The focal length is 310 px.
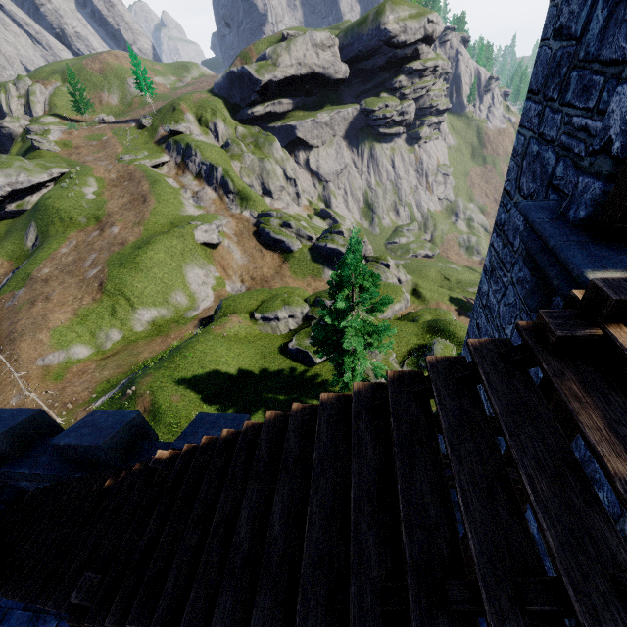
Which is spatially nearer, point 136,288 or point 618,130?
point 618,130

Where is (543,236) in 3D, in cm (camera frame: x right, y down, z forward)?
(230, -77, 314)

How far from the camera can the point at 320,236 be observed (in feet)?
146

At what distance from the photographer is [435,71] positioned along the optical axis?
70000 millimetres

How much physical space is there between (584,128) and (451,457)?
3.84 metres

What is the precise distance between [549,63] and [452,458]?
17.5ft

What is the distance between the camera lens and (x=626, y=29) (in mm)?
2852

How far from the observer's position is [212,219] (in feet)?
129

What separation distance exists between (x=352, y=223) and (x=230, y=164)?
84.6ft

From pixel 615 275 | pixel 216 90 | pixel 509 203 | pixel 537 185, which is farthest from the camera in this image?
pixel 216 90

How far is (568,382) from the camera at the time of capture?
2006mm

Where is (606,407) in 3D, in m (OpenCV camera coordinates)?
(1.73, 0.55, 1.85)

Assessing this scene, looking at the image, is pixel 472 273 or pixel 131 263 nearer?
pixel 131 263

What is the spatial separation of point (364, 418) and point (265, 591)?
143 cm

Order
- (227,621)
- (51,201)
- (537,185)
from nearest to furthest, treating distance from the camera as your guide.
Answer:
(227,621), (537,185), (51,201)

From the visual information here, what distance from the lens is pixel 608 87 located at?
306cm

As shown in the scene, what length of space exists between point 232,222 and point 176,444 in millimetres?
42817

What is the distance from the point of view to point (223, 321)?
93.8 feet

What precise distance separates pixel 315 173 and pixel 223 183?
26933mm

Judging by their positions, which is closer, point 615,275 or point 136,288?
point 615,275

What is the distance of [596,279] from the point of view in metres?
2.12

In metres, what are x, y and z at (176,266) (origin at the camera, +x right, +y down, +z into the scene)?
(-15.60, -5.31, 35.78)

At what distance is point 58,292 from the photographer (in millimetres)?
32469
